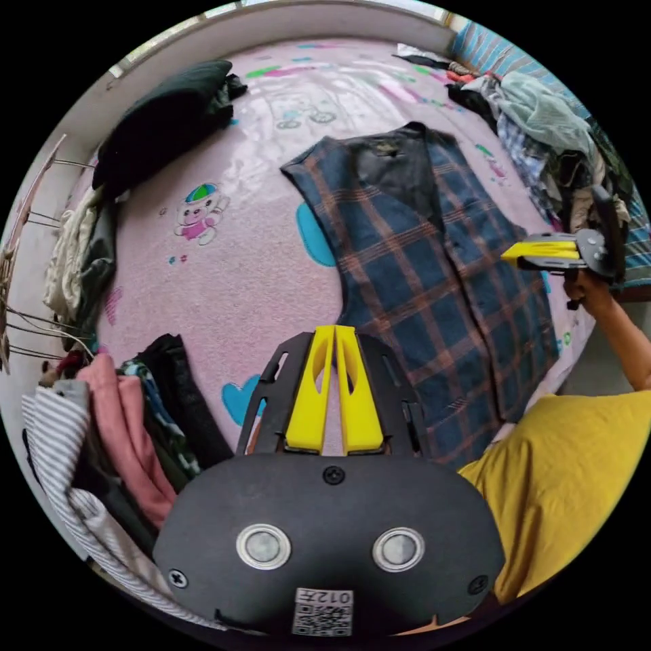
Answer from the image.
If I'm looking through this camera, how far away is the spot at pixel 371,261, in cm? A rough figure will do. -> Measured from the camera, the spot at pixel 371,261 is 25 centimeters away.
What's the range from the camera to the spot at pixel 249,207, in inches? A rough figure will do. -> The camera sees the spot at pixel 249,207 at a depth of 10 inches.
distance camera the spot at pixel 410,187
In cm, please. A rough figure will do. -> In this image, the depth of the spot at pixel 410,187 is roughly 25 centimeters.
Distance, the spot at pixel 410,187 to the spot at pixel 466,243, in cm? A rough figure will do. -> The Euclidean distance from the spot at pixel 410,187 to the spot at pixel 466,243 measures 13 centimeters.
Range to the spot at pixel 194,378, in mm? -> In camera coordinates, the spot at pixel 194,378 has a depth of 268 millimeters.
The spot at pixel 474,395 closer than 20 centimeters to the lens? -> No
